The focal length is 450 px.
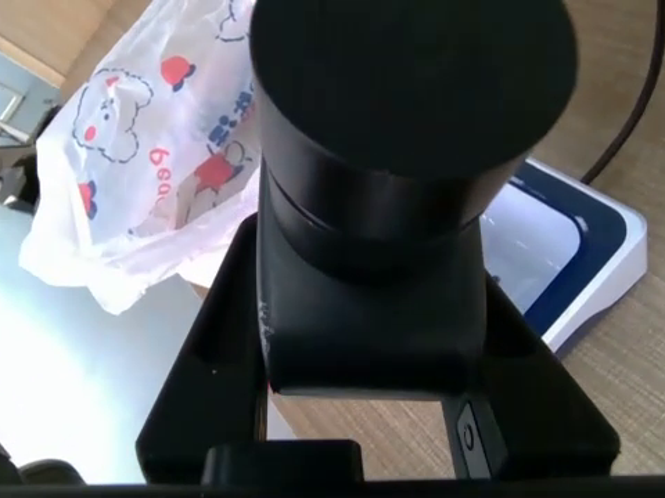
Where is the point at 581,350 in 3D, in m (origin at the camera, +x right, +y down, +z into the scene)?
(0.124, 0.051, 0.237)

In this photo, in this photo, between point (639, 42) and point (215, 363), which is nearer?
point (215, 363)

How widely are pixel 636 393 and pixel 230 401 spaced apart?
0.711 ft

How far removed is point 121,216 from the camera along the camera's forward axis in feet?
1.190

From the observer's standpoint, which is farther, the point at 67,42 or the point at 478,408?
the point at 67,42

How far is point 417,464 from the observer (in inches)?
9.94

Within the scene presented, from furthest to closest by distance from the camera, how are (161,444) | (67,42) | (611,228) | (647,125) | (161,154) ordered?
1. (67,42)
2. (161,154)
3. (647,125)
4. (611,228)
5. (161,444)

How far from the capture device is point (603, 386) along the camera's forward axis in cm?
22.7

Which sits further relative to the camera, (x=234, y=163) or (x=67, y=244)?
(x=234, y=163)

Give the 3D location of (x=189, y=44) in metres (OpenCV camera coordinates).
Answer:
(-0.122, -0.173, 0.373)

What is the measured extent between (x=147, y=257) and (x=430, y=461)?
198 mm

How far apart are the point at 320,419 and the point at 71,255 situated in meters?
0.191

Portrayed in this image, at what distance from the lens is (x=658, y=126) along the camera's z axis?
0.246 meters

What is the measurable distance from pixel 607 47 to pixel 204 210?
31.6 cm

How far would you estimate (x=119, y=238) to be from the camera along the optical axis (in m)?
0.368

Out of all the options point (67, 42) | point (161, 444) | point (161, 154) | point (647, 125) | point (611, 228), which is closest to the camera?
point (161, 444)

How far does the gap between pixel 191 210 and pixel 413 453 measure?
0.279 metres

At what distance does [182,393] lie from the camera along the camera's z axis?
7.8cm

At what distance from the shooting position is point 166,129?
14.82 inches

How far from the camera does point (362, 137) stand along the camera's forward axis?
50 millimetres

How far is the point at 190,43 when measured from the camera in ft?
1.224

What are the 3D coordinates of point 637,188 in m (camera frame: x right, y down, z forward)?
(0.157, -0.031, 0.244)

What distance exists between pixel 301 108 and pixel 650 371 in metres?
0.238
